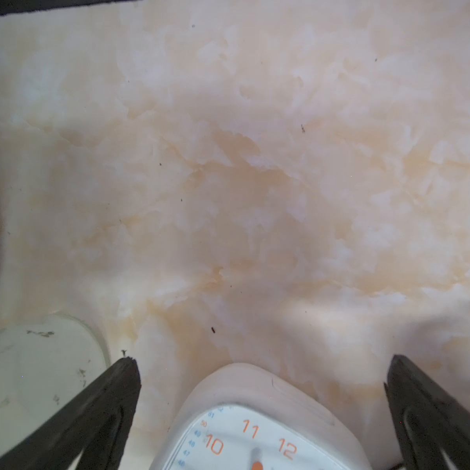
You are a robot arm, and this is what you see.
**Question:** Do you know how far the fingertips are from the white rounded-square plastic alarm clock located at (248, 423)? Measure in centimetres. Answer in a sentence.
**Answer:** From the fingertips, the distance to the white rounded-square plastic alarm clock located at (248, 423) comes to 1.8 centimetres.

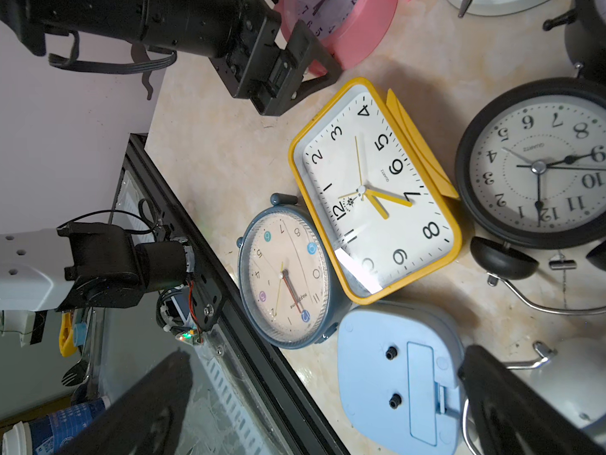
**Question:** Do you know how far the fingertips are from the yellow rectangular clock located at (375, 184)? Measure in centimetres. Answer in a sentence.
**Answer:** From the fingertips, the distance to the yellow rectangular clock located at (375, 184) comes to 14.5 centimetres.

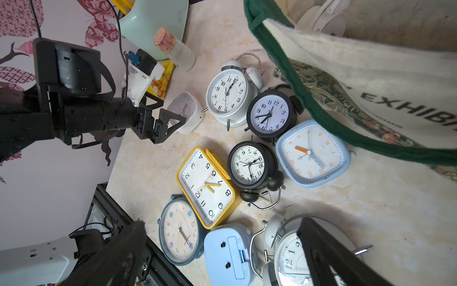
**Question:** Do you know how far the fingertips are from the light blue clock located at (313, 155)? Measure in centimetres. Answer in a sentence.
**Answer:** From the fingertips, the distance to the light blue clock located at (313, 155) comes to 21.9 centimetres.

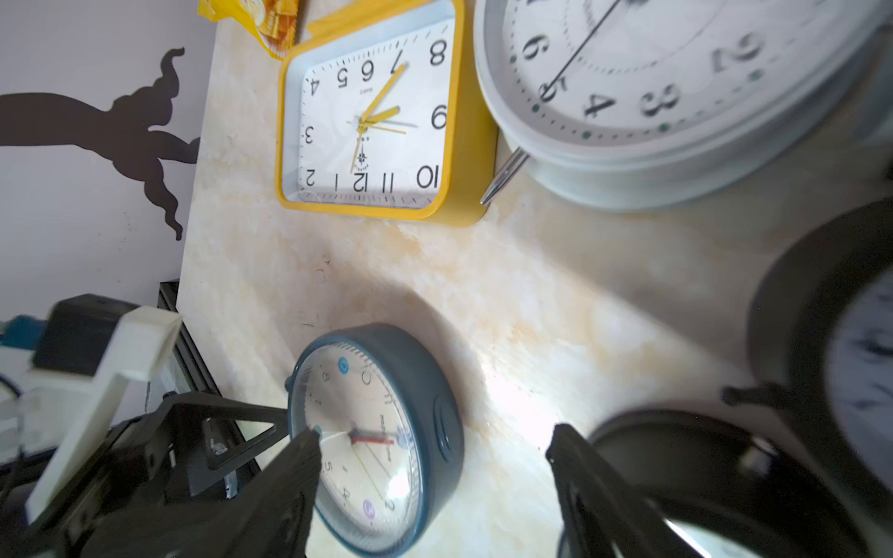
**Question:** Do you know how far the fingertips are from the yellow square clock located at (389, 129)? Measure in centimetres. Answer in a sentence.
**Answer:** From the fingertips, the distance to the yellow square clock located at (389, 129) comes to 16.1 centimetres.

